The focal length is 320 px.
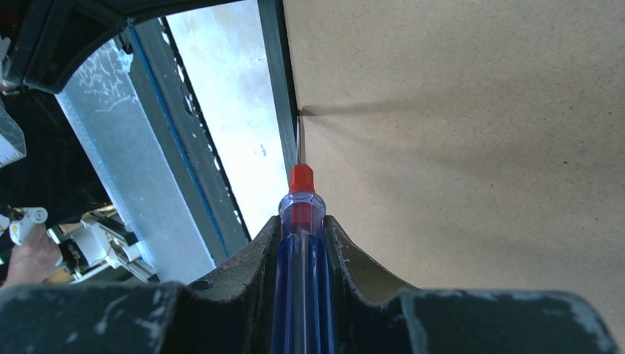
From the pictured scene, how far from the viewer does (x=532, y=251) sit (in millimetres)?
151

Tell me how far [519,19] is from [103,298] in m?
0.148

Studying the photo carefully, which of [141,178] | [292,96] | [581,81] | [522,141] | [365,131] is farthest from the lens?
[141,178]

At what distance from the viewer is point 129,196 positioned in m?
0.623

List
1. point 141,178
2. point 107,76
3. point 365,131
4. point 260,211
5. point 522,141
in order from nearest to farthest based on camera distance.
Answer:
point 522,141, point 365,131, point 260,211, point 107,76, point 141,178

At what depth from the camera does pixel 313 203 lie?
0.438 feet

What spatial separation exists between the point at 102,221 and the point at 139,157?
54.3 cm

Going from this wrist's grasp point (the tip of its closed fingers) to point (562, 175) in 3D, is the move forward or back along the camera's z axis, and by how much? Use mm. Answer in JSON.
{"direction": "back", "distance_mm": 20}

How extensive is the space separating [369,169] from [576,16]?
117mm

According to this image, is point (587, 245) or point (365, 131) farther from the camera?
point (365, 131)

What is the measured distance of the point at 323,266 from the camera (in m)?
0.111

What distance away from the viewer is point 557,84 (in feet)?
0.385

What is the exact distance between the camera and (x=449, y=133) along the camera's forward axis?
0.154m

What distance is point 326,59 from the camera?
7.18 inches

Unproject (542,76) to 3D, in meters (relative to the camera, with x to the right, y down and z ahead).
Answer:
(0.087, -0.039, 0.119)

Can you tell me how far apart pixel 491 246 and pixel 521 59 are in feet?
0.304

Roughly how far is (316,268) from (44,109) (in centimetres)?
110.6

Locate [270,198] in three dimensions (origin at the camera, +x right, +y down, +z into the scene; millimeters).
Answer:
(-39, 18, 294)

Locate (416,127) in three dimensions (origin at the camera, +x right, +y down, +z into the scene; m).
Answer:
(0.053, -0.027, 0.164)

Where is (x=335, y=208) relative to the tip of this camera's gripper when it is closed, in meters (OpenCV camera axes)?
(0.021, 0.001, 0.086)

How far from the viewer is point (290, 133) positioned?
0.225 metres

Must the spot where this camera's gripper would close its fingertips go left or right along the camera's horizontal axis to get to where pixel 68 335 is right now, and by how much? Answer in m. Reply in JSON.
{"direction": "left", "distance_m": 0.020}

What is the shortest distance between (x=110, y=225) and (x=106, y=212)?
0.168m

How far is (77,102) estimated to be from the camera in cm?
57.4

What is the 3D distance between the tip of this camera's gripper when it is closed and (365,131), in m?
0.071

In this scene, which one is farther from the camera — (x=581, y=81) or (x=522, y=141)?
(x=522, y=141)

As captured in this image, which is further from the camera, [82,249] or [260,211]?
[82,249]
